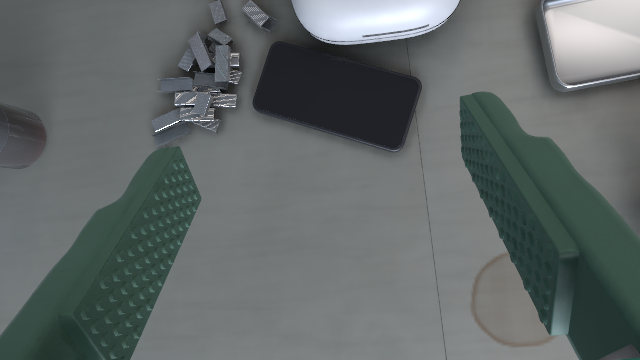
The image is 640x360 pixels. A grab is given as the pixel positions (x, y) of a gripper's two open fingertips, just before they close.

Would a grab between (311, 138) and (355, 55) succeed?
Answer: Yes

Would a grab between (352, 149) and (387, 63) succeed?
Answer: Yes

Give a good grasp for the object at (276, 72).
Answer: [[320, 141], [349, 51]]

